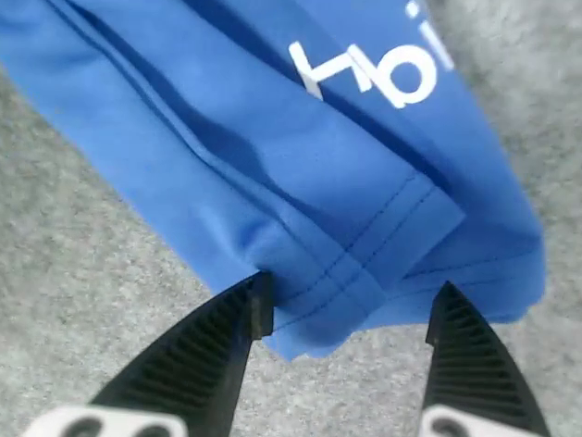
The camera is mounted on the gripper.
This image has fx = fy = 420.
Input: For point <552, 276> and point <155, 10>, whose distance to the camera is larger? Return JSON.
Output: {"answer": "point <552, 276>"}
Input: What's the length of the vector from point <256, 145> to point <462, 370>? Answer in mm. Return JSON.
Output: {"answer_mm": 80}
Input: what depth is point <193, 140> at
Answer in mm. Return JSON.
Output: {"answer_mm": 124}
Input: How far off is point <474, 348> from whoever took this picture? Answer in mm. Return JSON.
Output: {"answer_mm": 94}
Input: What's the camera depth reading for point <462, 370>? Answer in mm. Return JSON.
Output: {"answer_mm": 88}
Input: What distance is point <256, 145> from the camera at? Answer in mm. Return JSON.
Output: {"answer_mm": 124}
Input: Estimate the distance between the camera and point <469, 427>. Answer in mm. Return JSON.
Output: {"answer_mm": 72}
Input: How far is point <193, 140> from point <552, 276>? Answer in mm. Return JSON.
Output: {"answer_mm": 127}
